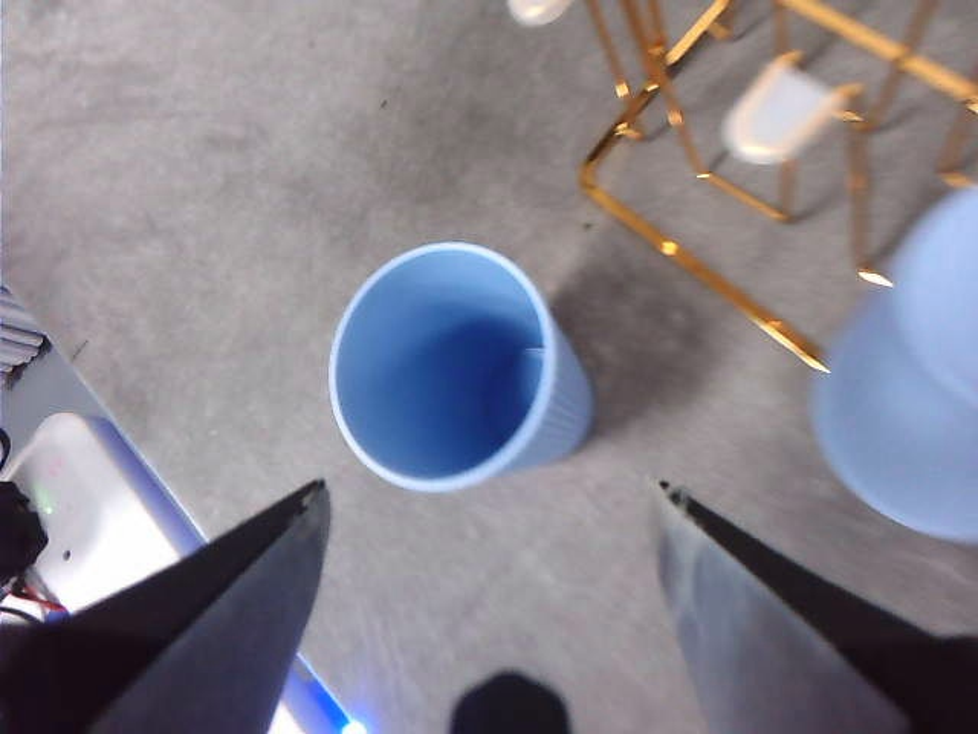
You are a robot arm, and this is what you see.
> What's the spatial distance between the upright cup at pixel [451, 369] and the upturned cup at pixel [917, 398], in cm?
~18.0 centimeters
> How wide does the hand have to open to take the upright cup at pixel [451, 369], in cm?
8.1 centimeters, roughly.
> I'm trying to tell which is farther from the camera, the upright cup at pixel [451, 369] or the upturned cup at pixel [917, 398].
The upright cup is the farther one.
